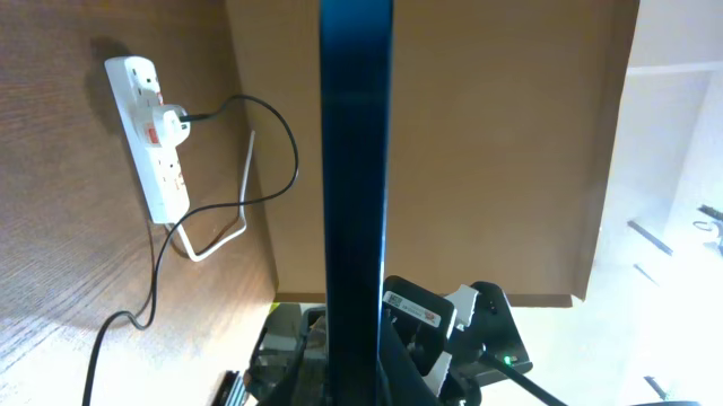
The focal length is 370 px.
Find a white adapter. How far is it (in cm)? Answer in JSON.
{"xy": [156, 131], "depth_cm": 41.7}
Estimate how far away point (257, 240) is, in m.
0.871
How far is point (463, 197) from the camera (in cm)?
86.4
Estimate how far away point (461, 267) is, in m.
0.939
